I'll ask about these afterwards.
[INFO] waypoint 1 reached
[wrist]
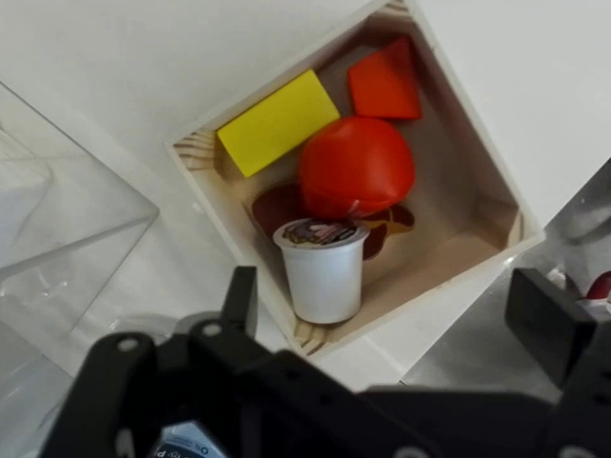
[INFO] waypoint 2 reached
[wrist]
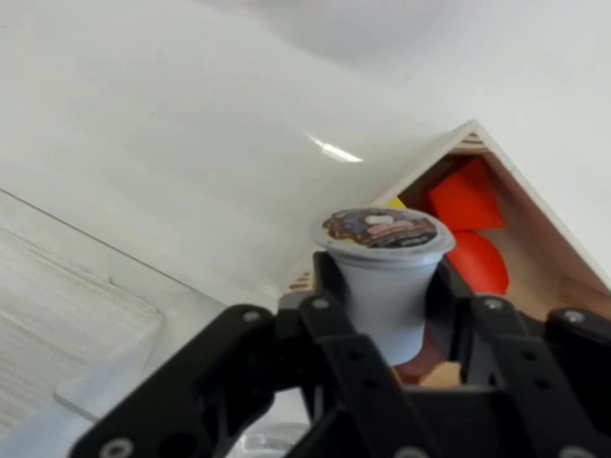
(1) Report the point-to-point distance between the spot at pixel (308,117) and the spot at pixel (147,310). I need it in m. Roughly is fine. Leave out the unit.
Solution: 0.17
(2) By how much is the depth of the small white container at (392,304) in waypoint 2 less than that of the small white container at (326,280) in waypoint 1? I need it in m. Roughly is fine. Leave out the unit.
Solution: 0.08
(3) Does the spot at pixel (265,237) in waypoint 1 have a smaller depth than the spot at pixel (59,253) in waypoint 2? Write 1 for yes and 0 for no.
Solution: 1
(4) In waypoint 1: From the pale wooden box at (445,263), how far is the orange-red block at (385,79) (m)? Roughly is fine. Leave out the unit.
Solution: 0.10
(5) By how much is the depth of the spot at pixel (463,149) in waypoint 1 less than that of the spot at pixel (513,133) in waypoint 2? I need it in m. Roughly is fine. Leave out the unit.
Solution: 0.04
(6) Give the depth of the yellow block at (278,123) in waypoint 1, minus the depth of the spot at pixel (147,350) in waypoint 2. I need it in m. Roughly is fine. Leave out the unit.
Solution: -0.07
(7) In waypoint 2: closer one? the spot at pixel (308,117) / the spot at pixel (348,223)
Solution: spot at pixel (348,223)
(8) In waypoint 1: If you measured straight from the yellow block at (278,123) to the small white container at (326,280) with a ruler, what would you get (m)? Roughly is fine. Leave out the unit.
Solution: 0.08
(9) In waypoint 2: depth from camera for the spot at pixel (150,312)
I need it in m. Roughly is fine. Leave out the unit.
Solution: 0.31
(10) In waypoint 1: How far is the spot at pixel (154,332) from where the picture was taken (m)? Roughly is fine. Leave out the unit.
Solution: 0.30
